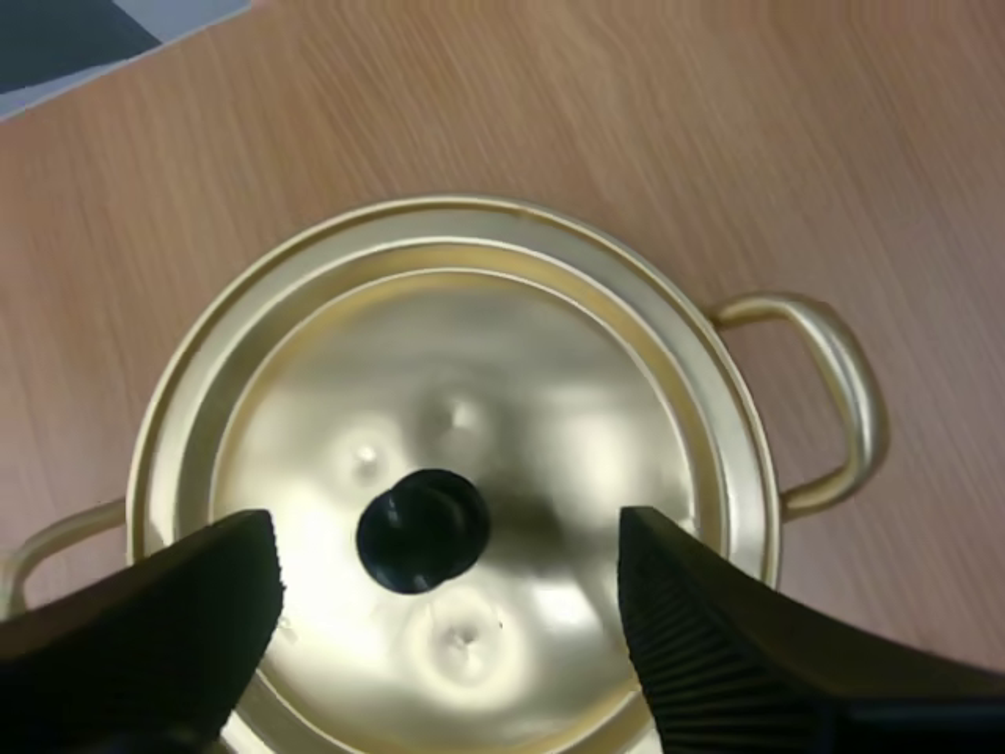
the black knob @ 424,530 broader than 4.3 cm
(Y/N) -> N.
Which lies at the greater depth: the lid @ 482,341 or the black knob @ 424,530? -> lid
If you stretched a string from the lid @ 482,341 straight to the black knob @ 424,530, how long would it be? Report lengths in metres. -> 0.058
